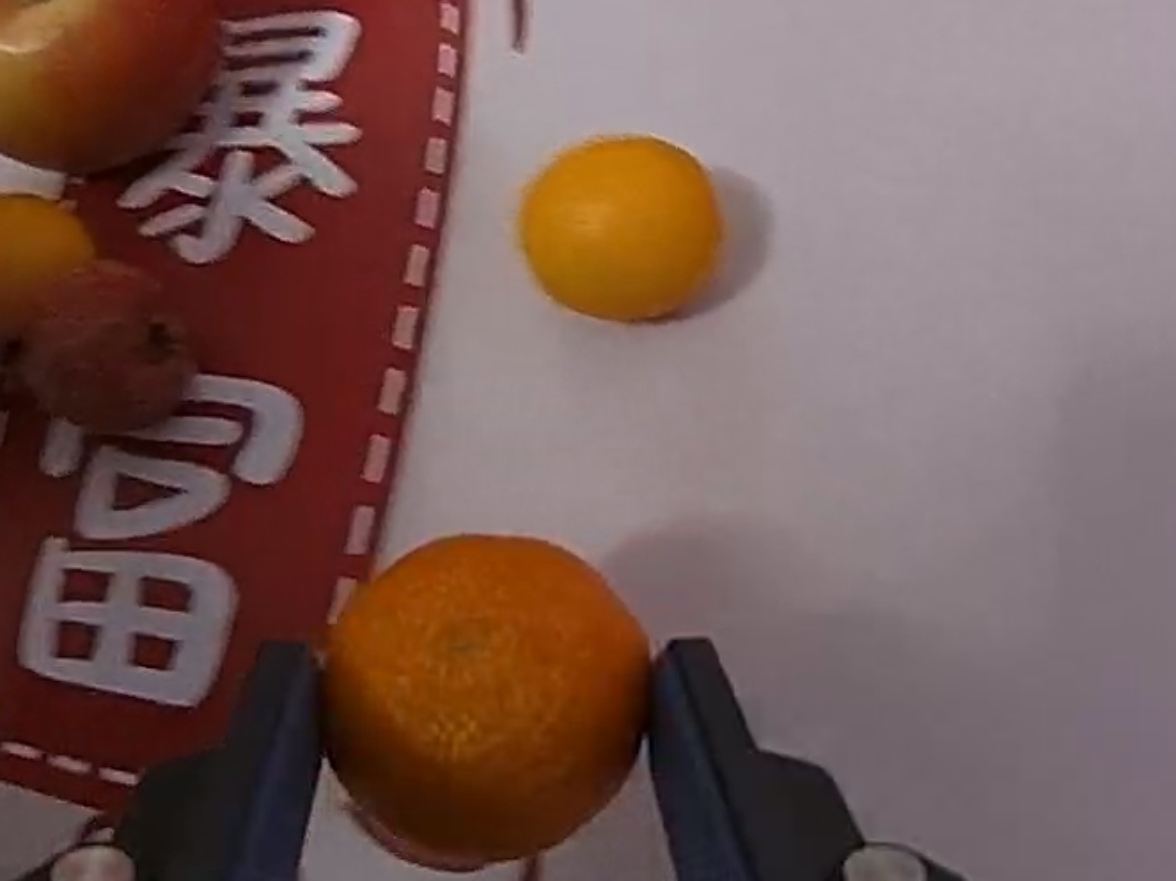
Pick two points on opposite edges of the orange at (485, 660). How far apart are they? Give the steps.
Actual size ≈ 3.7 cm
Edges: (485, 536), (485, 860)
Apparent size = 860 - 536 = 324 px
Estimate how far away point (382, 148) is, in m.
0.223
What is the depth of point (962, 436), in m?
0.174
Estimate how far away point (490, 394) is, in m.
0.194
